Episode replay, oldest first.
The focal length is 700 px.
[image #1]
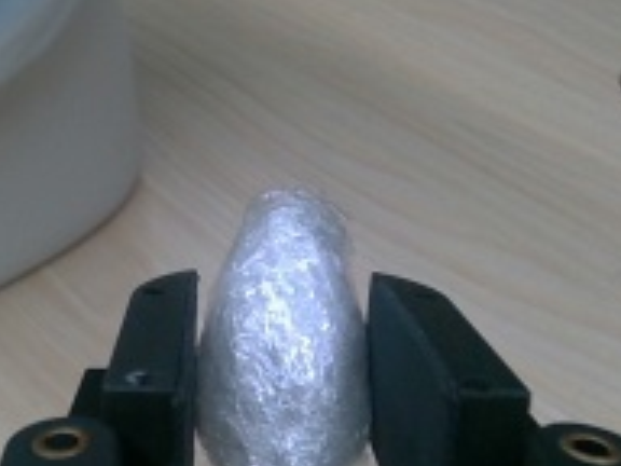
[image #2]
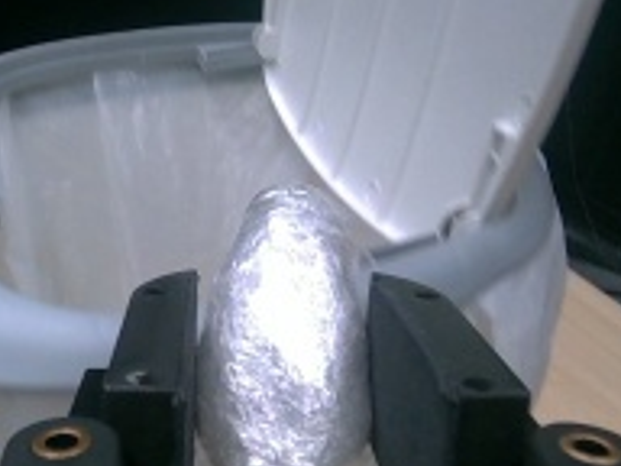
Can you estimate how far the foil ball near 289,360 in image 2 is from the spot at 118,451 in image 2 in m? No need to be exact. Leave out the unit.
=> 0.03
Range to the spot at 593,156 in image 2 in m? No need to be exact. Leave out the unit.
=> 1.66
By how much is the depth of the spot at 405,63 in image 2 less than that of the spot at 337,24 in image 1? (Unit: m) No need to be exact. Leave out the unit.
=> 0.18
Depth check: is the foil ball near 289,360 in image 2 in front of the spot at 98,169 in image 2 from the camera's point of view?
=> yes
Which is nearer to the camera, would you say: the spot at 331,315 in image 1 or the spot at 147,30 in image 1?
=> spot at 331,315 in image 1
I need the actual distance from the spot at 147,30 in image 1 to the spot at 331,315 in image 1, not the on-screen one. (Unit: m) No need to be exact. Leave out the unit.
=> 0.34
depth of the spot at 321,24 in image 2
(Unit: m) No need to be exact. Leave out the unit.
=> 0.27
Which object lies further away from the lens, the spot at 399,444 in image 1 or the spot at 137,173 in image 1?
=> spot at 137,173 in image 1
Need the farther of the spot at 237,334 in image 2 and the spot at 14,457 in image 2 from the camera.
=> spot at 237,334 in image 2
